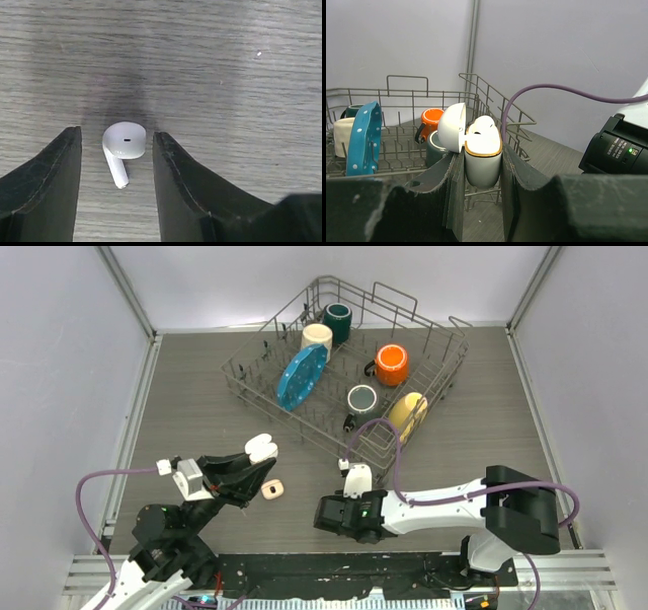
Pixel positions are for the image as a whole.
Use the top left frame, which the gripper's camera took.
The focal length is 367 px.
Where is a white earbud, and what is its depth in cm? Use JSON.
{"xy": [123, 145], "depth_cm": 14.4}
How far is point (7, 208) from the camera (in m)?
0.071
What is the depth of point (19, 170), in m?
0.100
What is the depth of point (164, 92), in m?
0.150
